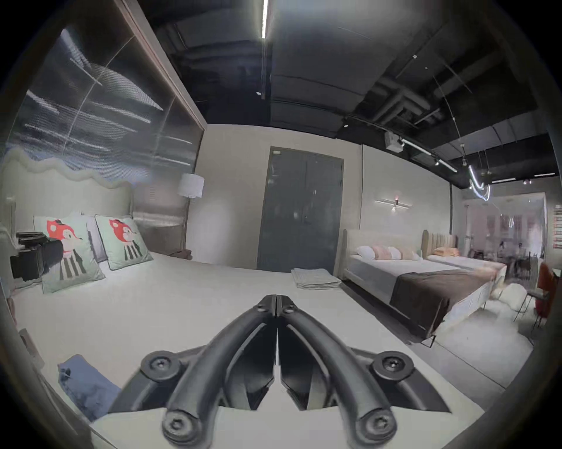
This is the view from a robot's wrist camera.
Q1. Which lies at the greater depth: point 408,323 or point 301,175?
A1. Point 301,175

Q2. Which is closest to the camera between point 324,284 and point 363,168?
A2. Point 324,284

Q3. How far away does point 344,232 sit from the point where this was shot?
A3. Around 2.94 m

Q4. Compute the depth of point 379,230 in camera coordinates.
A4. Around 3.04 m

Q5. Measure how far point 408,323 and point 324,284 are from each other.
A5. Around 1.14 m

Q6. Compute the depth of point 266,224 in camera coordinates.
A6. Around 2.87 m

